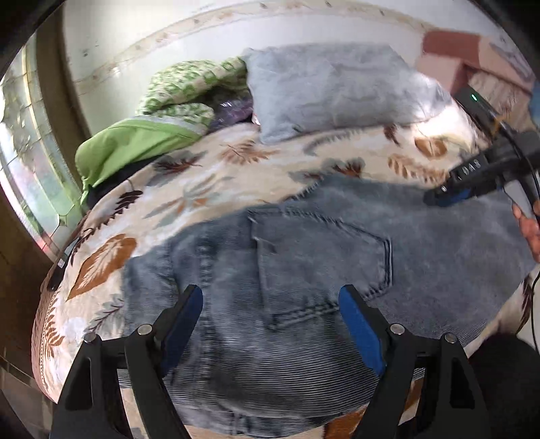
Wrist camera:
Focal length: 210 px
Operator: How far away from the viewer does the spot at pixel (414, 183) sit?
Robot: 26.7 centimetres
Operator: Which is farther from the spot the photo was taken from, the spot at pixel (426, 131) or the spot at pixel (410, 256)?
Robot: the spot at pixel (426, 131)
Operator: Depth reading at the spot at pixel (344, 114)?
Robot: 45.2 centimetres
Operator: What distance is the spot at pixel (426, 124) from the camera at?
Robot: 44.6 centimetres
Operator: In this picture, how far from the camera is the spot at pixel (375, 143)?
Robot: 40.8 centimetres
